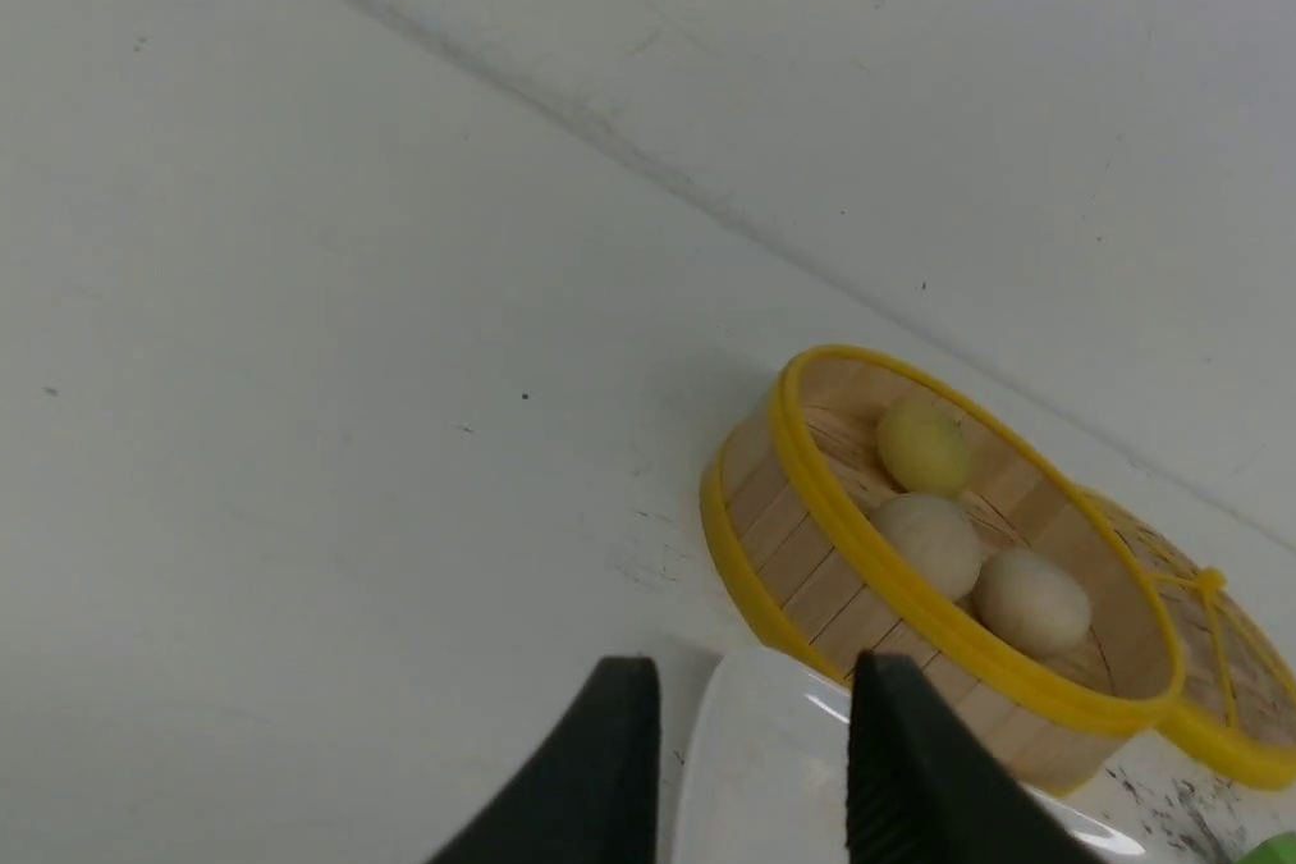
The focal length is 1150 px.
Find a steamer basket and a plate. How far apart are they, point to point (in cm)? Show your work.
Steamer basket: pixel (834, 600), depth ≈ 45.0 cm
Plate: pixel (765, 767), depth ≈ 39.3 cm
Offset in the image plane ≈ 5.7 cm
Depth offset = 45.0 - 39.3 = 5.7 cm
Distance = √(offset in the image plane² + depth offset²) = √(5.7² + 5.7²) = 8.1 cm
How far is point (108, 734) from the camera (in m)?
0.278
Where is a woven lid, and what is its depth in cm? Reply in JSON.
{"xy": [1244, 718], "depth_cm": 63.3}
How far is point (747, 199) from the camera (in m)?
0.821
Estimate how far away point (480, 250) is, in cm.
57.3
